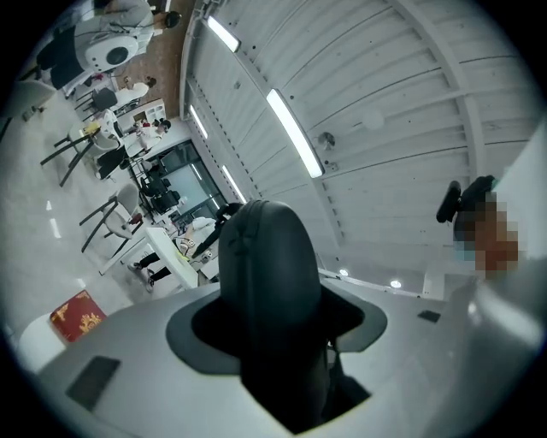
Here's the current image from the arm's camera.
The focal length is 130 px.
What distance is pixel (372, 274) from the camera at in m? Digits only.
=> 2.16
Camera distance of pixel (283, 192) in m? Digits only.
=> 2.74
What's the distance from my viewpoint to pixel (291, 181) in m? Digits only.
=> 2.38
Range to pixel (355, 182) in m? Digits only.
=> 1.54
